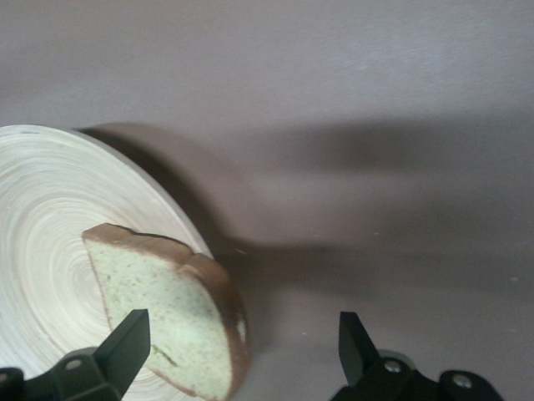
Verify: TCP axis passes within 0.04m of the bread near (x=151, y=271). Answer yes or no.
no
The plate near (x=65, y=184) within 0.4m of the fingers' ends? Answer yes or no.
yes
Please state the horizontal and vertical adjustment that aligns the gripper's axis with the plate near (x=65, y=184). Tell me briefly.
It's 0.143m left and 0.063m up.
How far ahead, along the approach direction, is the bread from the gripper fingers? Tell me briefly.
About 0.052m.
